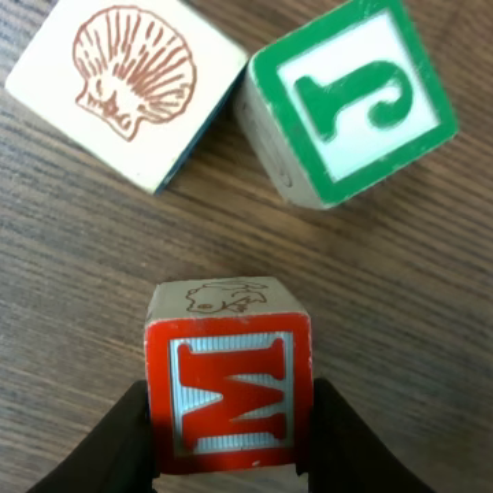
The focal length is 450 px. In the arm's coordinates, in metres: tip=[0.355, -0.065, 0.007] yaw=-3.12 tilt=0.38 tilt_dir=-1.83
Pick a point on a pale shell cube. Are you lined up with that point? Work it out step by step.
Pale shell cube: pixel (126, 85)
Where the gripper would land: (229, 404)
Offset right in the picture ≈ -0.020 m
Offset up in the picture ≈ 0.062 m
Picture right, in the arm's axes = (cos(yaw), sin(yaw)) = (cos(-3.12), sin(-3.12)) = (-1.000, -0.022)
Picture up, in the arm's axes = (-sin(yaw), cos(yaw)) = (0.022, -1.000)
Move = offset right × picture right + offset up × picture up = -0.020 × (-1.000, -0.022) + 0.062 × (0.022, -1.000) = (0.021, -0.062) m
Target = tip + move = (0.355, -0.065) + (0.021, -0.062) = (0.376, -0.127) m
Distance to move = √(0.021² + (-0.062)²) = 0.065 m
Lined up (within 0.02 m)? 0.065 ≥ 0.02, so no
